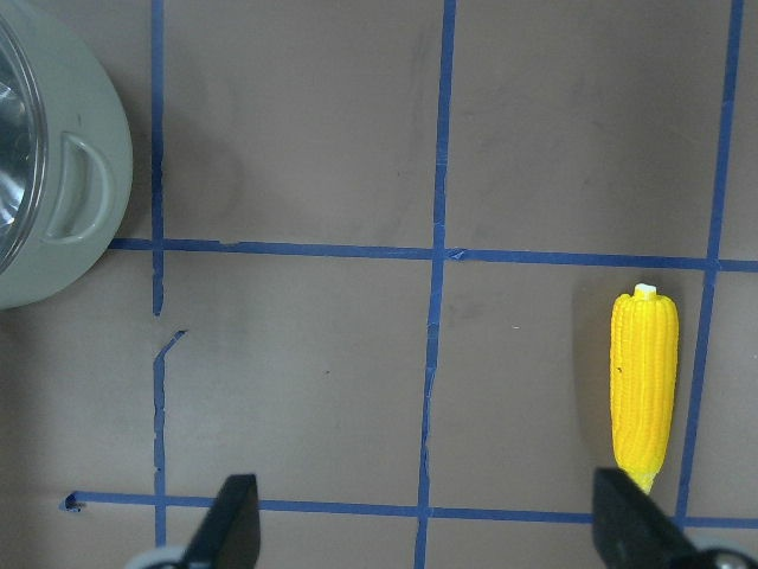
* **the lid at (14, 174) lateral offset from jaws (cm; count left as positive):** 30
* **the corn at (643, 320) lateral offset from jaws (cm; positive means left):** -19
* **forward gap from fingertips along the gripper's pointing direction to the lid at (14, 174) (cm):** 27
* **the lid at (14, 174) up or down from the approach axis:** up
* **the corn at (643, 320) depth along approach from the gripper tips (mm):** 278
